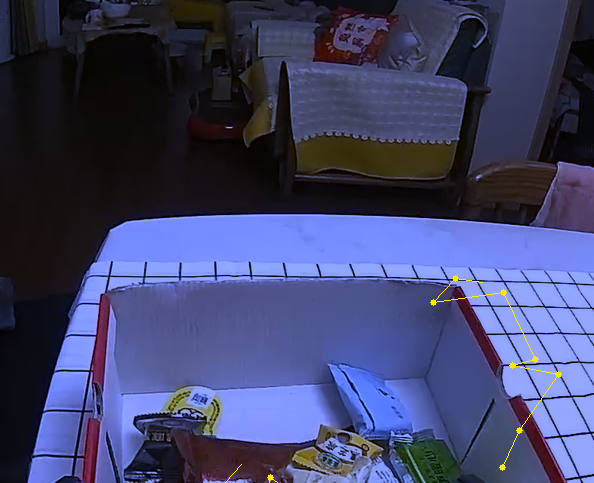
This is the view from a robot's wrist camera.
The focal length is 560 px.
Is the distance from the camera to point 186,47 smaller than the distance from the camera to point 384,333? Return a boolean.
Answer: false
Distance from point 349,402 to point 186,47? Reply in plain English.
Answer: The real-world distance between point 186,47 and point 349,402 is approximately 413.1 cm.
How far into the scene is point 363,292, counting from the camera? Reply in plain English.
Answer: Point 363,292 appears at a camera distance of 42.6 cm.
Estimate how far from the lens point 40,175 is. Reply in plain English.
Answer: The camera depth at point 40,175 is 229.9 cm.
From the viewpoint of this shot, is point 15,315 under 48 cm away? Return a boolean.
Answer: false
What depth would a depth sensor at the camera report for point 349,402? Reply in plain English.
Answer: Relative to the camera, point 349,402 sits at a depth of 41.7 cm.
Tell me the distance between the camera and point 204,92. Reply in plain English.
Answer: In this image, the depth of point 204,92 is roughly 297.9 cm.
